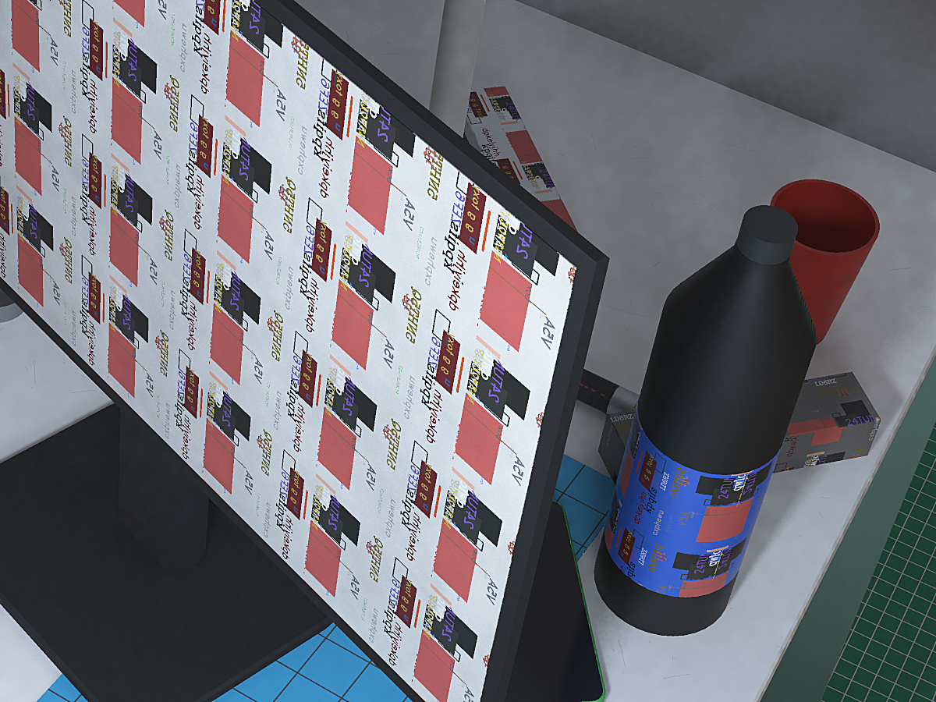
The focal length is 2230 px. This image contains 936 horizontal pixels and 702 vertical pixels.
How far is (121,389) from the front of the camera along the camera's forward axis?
1273 millimetres

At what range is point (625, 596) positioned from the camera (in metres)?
1.378

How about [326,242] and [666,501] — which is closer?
[326,242]

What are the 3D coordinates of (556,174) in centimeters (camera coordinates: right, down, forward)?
(6.7, -13.3, 167.9)

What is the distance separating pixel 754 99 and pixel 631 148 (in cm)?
12.7

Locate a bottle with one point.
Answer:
(707, 433)

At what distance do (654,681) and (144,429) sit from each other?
35.0 cm

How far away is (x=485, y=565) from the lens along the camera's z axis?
105.3 centimetres

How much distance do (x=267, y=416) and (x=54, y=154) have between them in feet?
0.632

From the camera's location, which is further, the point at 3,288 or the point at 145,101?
the point at 3,288

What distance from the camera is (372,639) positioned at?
3.849ft

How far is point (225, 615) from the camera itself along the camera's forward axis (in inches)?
52.89

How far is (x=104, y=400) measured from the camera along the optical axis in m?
1.466

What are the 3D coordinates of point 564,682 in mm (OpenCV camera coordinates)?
(58, 199, 1343)

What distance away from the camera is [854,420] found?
4.875 feet

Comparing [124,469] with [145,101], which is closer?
[145,101]

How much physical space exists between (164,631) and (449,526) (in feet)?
1.078

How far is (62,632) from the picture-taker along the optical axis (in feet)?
4.332
